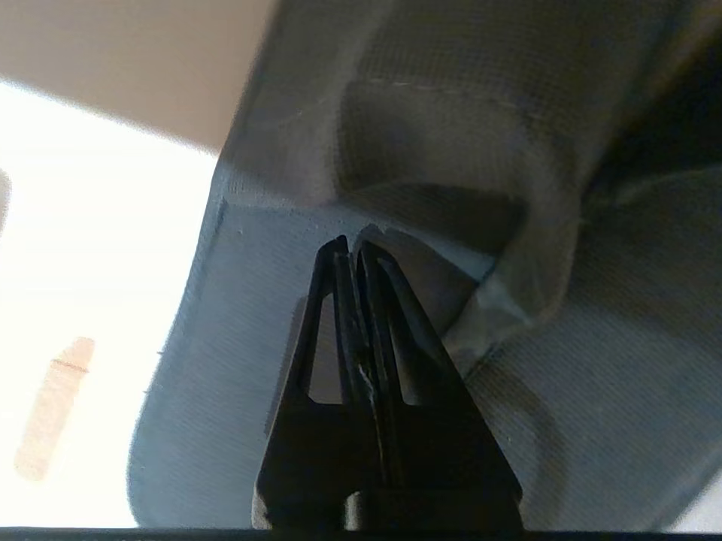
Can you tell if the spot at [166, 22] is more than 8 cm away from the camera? yep
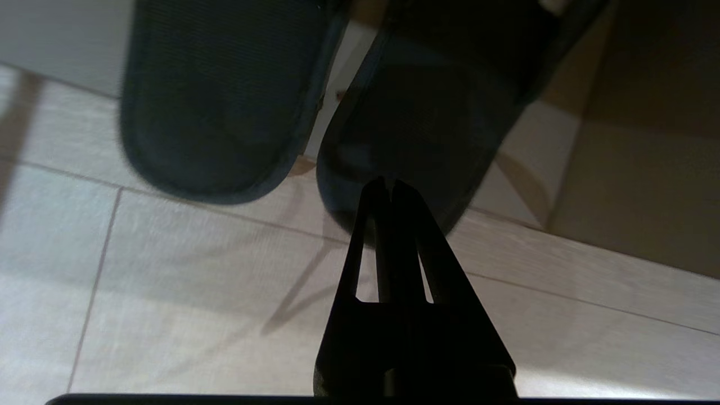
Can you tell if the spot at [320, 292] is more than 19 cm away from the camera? yep
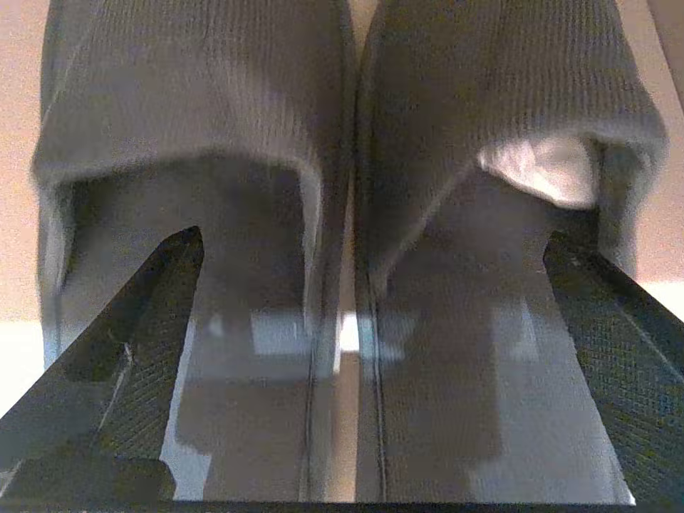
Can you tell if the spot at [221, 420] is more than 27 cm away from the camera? nope
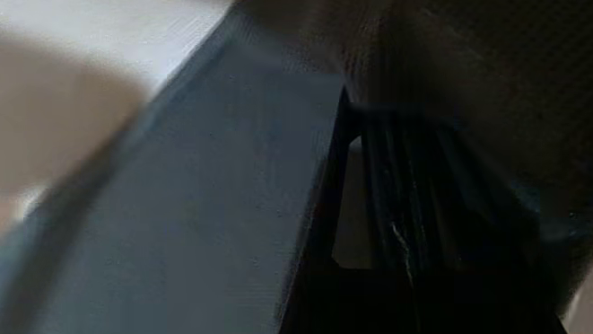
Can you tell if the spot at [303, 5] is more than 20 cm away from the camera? nope
